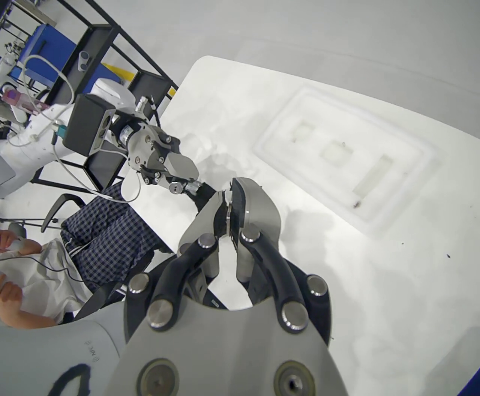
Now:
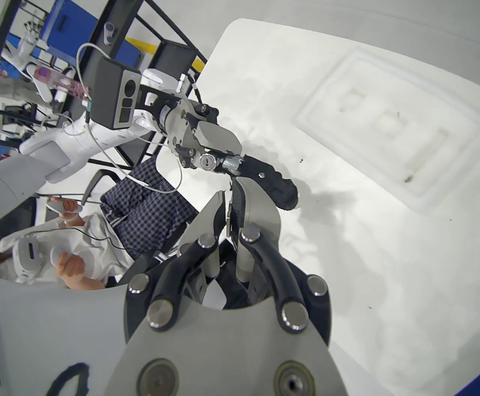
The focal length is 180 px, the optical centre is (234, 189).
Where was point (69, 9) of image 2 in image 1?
[50, 34]
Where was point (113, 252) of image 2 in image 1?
[70, 285]
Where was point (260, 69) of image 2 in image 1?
[223, 101]
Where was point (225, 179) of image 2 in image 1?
[188, 206]
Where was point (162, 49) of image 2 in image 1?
[139, 78]
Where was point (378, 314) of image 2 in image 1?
[340, 344]
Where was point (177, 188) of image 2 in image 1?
[139, 215]
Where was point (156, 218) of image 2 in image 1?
[119, 246]
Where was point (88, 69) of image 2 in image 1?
[60, 93]
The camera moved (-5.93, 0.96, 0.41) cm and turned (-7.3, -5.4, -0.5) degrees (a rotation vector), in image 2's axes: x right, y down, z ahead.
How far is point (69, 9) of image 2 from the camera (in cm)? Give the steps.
Same point in image 1: (50, 34)
Lens distortion: too large to triangulate
Depth by eye ≈ 121.1 cm
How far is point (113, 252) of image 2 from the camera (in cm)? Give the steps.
Same point in image 1: (70, 285)
Lens distortion: too large to triangulate
Depth by eye ≈ 76.5 cm
